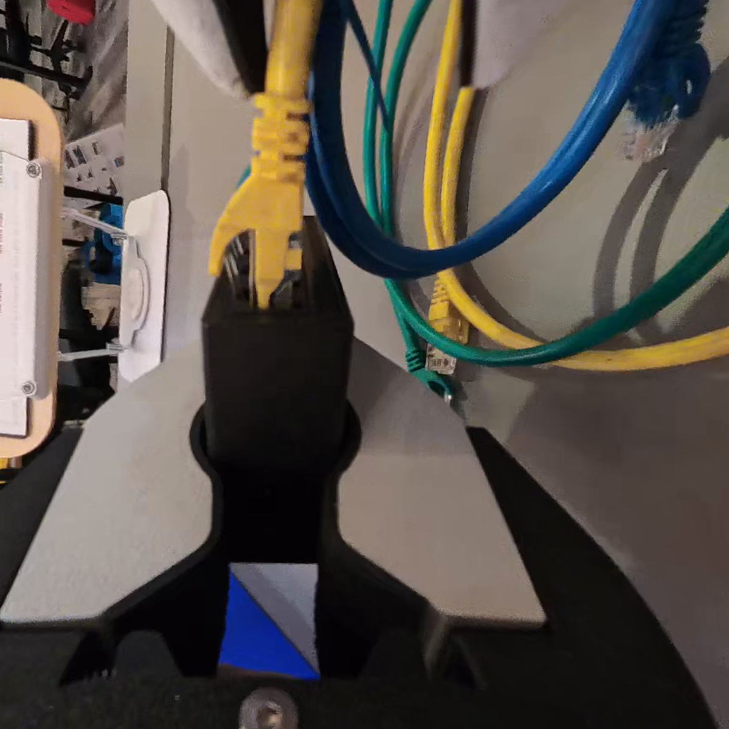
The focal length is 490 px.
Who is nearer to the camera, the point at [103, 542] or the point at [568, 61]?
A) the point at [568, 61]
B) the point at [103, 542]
B
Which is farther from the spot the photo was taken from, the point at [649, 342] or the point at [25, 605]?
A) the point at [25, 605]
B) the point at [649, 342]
B
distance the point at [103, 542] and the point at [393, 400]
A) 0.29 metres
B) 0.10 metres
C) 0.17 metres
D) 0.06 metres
D
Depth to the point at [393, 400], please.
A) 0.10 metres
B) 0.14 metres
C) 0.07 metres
A
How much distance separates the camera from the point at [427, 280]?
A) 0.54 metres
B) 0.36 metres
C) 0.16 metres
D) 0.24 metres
D
